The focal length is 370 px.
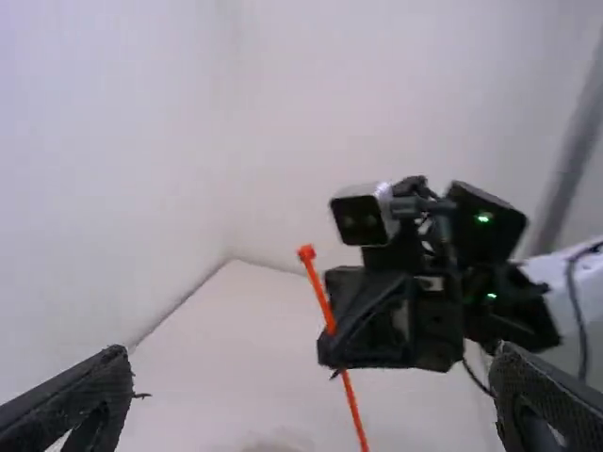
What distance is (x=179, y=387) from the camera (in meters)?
0.615

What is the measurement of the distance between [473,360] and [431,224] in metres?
0.624

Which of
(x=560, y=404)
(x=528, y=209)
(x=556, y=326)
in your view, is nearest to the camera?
(x=560, y=404)

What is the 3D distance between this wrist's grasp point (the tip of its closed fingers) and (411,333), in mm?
173

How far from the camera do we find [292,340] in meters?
0.772

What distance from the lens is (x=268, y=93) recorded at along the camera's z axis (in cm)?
90.6

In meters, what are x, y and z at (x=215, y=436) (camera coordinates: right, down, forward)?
(-0.139, 0.305, 0.537)

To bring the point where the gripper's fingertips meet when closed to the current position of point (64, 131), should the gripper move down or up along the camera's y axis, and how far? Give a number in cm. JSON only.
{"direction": "up", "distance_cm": 16.4}

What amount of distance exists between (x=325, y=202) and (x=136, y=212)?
475mm

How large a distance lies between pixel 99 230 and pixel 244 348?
1.133ft

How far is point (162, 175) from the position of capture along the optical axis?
0.704m

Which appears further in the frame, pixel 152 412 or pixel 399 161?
pixel 399 161

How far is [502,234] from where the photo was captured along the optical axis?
30.7cm

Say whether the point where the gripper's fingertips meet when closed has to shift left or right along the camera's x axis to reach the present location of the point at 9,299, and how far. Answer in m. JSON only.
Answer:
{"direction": "left", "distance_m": 0.366}

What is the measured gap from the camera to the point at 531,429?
0.081 meters

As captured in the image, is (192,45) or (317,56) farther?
(317,56)

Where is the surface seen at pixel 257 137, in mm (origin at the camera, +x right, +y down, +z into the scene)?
(-134, -239, 948)

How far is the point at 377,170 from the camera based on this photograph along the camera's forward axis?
2.984 ft

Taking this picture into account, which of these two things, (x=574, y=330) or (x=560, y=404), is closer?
(x=560, y=404)

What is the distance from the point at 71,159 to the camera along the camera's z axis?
1.627 feet

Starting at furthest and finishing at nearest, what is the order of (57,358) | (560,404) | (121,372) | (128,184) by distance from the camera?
(128,184) > (57,358) > (121,372) > (560,404)

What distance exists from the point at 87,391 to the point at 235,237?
1.003 meters

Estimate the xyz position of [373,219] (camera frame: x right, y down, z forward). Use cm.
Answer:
(4.5, -0.7, 26.1)

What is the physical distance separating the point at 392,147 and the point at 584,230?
470mm

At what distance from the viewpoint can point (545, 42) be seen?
742 mm

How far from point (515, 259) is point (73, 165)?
0.942m

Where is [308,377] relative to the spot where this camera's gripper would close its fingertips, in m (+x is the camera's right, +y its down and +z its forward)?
(-0.002, 0.238, 0.583)
